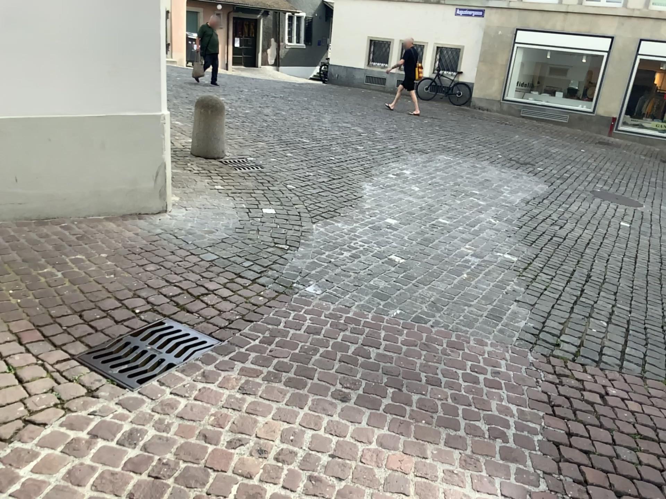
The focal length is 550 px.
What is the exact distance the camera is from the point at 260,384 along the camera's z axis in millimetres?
2387

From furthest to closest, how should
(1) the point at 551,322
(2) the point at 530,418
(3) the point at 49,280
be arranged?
(1) the point at 551,322 > (3) the point at 49,280 > (2) the point at 530,418

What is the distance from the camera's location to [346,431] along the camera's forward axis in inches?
85.2

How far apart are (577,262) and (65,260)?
13.6ft

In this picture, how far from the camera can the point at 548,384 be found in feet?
9.12

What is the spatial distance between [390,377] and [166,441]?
108 centimetres

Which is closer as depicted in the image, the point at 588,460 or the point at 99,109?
the point at 588,460

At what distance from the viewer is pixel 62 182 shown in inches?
149

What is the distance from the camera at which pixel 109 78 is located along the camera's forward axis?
3.75 metres

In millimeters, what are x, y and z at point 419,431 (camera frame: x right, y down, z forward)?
(371, 739, 2240)

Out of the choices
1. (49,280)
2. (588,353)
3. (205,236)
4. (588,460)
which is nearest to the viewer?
(588,460)

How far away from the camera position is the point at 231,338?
2.74 meters

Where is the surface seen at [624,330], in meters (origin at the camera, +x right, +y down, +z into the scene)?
(1.97, 0.53, 3.66)

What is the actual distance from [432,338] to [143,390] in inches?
61.4

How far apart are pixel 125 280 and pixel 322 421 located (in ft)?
5.18

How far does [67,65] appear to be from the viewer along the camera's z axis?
11.7 feet

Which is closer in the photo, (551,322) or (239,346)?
(239,346)

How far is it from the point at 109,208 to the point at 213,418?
2.43 m

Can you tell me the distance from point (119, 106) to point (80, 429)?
101 inches

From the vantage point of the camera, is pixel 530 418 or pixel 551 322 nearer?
pixel 530 418

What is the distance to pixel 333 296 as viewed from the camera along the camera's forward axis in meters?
3.42

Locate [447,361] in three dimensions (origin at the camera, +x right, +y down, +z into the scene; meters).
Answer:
(0.62, 0.57, 2.84)

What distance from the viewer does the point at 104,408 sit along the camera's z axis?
2.11 m
